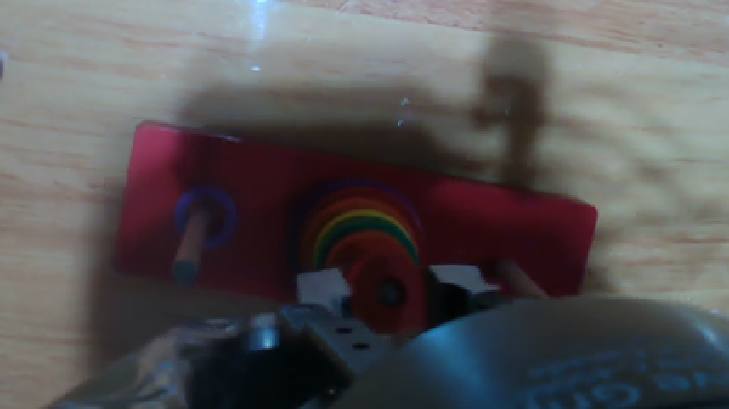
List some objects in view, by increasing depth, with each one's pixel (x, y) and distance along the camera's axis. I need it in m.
1. green ring: [342, 229]; 0.263 m
2. purple ring: [223, 199]; 0.294 m
3. purple ring: [311, 197]; 0.298 m
4. red wooden peg board: [471, 223]; 0.300 m

